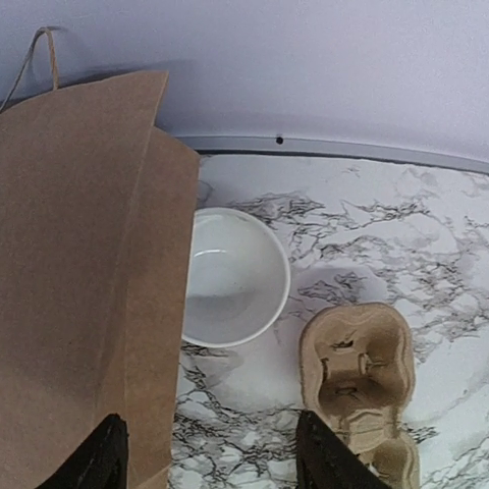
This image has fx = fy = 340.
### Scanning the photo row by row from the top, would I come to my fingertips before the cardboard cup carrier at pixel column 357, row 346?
no

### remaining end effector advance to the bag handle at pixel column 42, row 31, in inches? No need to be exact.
around 10 inches

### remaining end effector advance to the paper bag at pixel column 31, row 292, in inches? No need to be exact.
around 3 inches

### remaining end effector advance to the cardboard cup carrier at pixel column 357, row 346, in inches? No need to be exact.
around 7 inches

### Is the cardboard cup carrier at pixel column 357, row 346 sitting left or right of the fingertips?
right

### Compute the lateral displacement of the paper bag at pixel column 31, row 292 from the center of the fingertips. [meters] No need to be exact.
left by 0.09 meters

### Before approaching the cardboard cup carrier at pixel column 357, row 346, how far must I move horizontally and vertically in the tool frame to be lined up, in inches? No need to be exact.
right by 5 inches, then down by 5 inches

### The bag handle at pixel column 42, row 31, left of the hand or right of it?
left

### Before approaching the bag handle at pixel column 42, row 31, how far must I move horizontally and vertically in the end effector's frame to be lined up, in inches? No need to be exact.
left by 6 inches, then up by 7 inches

